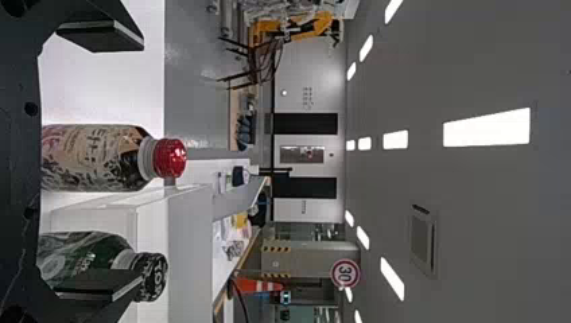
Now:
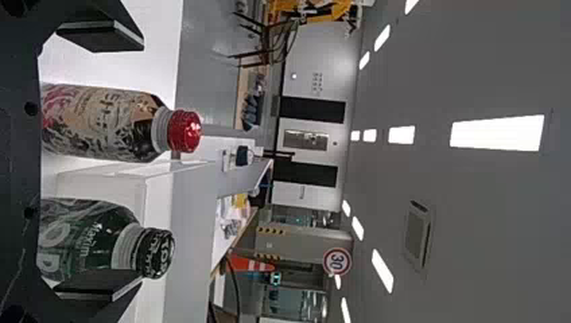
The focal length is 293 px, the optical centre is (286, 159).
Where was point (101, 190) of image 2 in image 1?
[93, 222]
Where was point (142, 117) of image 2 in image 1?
[127, 149]
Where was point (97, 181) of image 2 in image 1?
[91, 213]
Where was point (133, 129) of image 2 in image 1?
[121, 161]
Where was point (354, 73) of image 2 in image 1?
[343, 84]
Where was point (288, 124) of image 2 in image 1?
[283, 140]
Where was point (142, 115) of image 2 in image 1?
[127, 146]
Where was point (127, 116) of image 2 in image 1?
[113, 149]
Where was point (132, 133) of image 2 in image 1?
[120, 165]
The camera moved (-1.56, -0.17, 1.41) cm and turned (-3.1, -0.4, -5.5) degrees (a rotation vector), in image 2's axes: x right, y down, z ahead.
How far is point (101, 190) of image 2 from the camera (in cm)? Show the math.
In image 1: (93, 222)
Lens distortion: small
With the camera's turn undone = (93, 222) rotated by (3.1, 0.4, 5.5) degrees = (93, 187)
Parallax in x = 93 - 101 = -8 px, too small to triangulate
Depth ≈ 28.6 cm
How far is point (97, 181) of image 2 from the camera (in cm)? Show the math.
In image 1: (91, 213)
Lens distortion: small
With the camera's turn undone = (91, 213) rotated by (3.1, 0.4, 5.5) degrees = (92, 178)
Parallax in x = 92 - 97 = -5 px, too small to triangulate
Depth ≈ 28.8 cm
